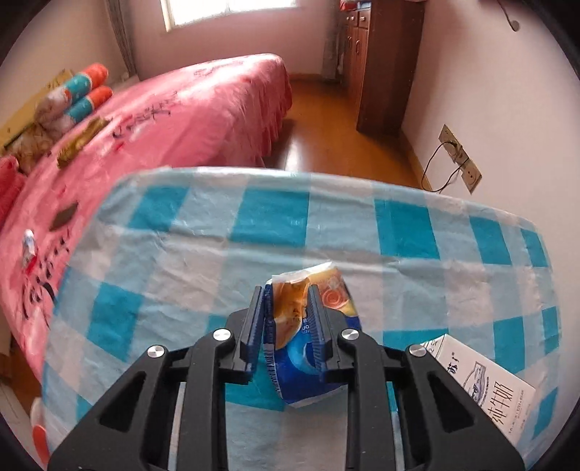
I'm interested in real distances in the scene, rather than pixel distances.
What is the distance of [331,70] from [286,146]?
1351 mm

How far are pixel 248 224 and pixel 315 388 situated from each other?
0.126 m

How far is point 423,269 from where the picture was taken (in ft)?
0.485

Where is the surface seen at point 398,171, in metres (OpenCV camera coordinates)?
(0.612, -0.359, 1.074)

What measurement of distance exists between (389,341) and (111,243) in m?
0.246

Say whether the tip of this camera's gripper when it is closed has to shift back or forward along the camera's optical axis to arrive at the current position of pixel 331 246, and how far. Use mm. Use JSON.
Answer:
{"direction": "forward", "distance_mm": 31}

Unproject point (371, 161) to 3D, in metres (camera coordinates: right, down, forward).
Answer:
(0.468, -0.412, 1.113)

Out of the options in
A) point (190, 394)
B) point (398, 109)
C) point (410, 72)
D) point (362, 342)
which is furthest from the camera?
point (398, 109)

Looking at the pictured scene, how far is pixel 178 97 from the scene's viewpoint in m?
0.634

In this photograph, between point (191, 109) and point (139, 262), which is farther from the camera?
point (191, 109)

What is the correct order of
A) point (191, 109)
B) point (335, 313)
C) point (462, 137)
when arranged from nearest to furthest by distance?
point (335, 313) → point (191, 109) → point (462, 137)

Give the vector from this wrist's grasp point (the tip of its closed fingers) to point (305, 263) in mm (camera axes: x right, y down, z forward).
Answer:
(13, -16, 24)

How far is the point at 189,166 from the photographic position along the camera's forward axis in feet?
1.336

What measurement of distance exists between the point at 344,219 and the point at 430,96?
3.770 ft

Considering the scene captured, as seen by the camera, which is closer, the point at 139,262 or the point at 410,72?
the point at 139,262

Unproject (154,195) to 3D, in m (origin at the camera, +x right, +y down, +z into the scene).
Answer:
(-0.133, -0.042, 0.194)

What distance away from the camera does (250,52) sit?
65.82 inches

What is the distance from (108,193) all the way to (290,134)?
4.062ft

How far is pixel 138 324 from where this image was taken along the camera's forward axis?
127 mm

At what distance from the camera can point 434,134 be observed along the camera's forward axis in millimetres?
820

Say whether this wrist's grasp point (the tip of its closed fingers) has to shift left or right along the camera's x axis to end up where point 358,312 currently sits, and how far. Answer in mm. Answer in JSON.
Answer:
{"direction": "right", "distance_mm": 47}

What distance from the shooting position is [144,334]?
0.406 feet

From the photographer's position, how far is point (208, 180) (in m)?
0.202

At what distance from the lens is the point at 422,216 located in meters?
0.175

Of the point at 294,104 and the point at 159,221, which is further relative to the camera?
the point at 294,104

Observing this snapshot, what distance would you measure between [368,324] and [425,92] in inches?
50.30

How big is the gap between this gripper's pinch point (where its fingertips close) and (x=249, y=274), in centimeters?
3.3
